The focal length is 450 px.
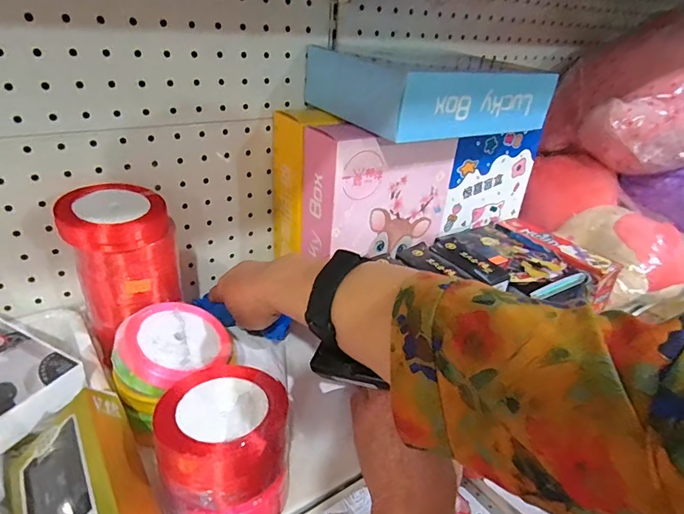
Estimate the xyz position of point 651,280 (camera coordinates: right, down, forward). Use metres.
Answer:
(0.385, 0.029, 0.553)

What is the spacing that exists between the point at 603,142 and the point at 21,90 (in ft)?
2.182

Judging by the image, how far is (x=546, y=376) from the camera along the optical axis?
20.0cm

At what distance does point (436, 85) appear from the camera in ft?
1.273

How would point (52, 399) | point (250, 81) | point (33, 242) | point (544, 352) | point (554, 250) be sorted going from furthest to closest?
point (554, 250), point (250, 81), point (33, 242), point (52, 399), point (544, 352)

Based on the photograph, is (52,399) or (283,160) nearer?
(52,399)

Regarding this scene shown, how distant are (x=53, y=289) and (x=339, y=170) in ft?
1.001

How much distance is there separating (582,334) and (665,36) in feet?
1.813

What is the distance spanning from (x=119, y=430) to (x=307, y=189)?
272 millimetres

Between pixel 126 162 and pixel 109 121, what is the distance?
1.57 inches

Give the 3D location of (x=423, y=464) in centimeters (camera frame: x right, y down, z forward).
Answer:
(5.8, 14.7, 31.7)

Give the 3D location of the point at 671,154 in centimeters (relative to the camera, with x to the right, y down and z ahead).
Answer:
(42.6, -13.2, 57.7)

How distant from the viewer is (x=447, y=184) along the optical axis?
0.511 meters

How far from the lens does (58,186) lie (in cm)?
40.0

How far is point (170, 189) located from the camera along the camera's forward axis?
0.459m

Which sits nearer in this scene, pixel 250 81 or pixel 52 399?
pixel 52 399

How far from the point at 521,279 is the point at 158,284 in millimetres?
354

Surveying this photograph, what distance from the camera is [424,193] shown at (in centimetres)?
49.1

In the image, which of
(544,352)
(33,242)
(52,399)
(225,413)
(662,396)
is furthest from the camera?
(33,242)

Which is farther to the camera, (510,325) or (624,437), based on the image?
(510,325)

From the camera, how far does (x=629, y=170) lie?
667 mm

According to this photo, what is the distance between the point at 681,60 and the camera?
0.573 meters

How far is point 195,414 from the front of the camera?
0.971 ft
